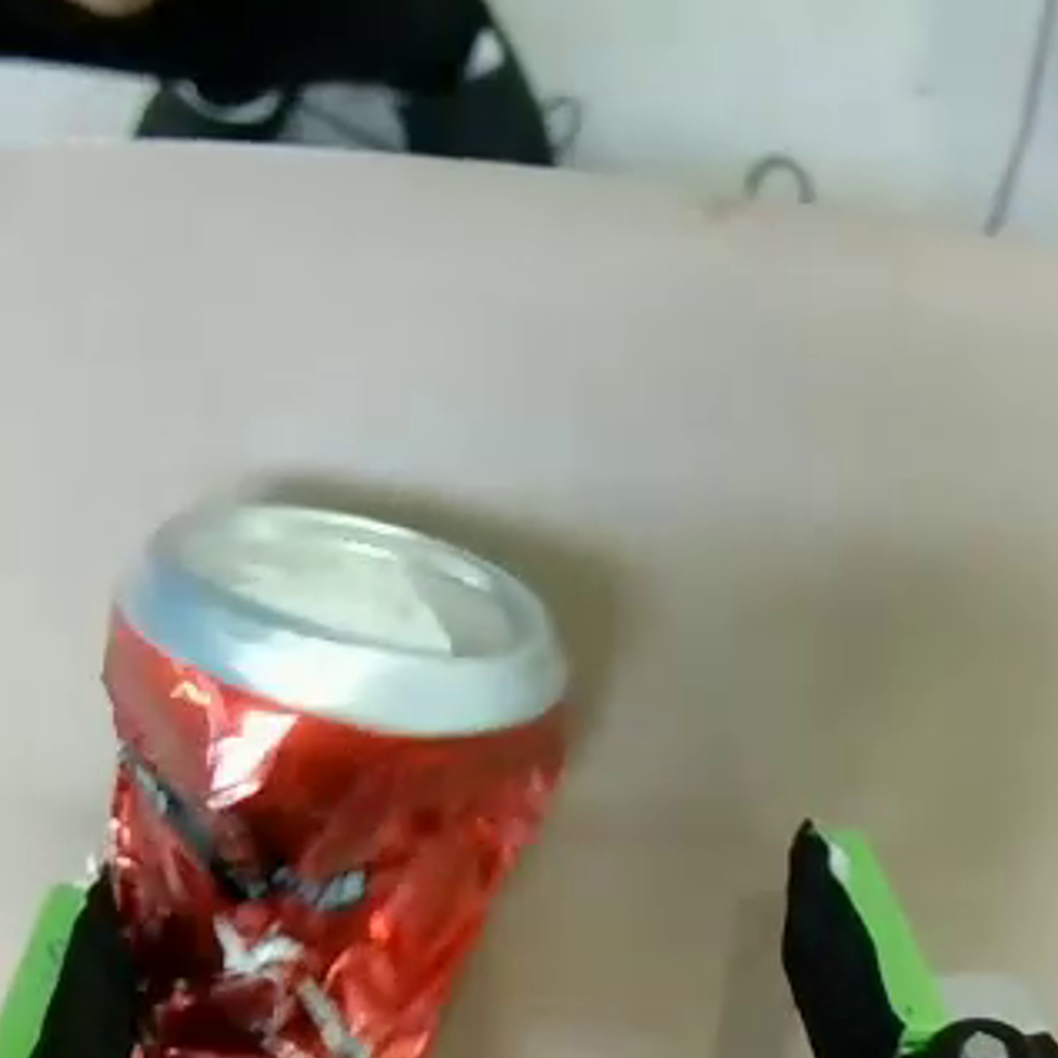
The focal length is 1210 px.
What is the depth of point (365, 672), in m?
0.110
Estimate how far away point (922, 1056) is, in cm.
9.4
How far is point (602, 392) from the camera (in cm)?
13.8
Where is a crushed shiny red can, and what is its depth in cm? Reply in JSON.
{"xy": [332, 685], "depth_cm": 10.9}
